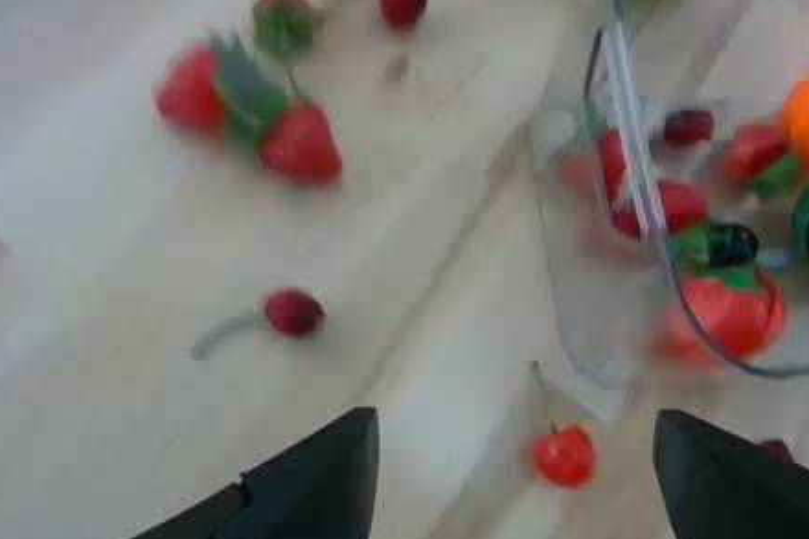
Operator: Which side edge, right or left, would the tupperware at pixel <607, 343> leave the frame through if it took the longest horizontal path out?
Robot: left
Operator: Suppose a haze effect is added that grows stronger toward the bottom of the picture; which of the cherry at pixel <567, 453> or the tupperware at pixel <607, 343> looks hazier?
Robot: the cherry
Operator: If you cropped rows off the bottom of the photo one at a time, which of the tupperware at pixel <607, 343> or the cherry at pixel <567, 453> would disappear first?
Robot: the cherry
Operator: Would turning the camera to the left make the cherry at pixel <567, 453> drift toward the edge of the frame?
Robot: yes
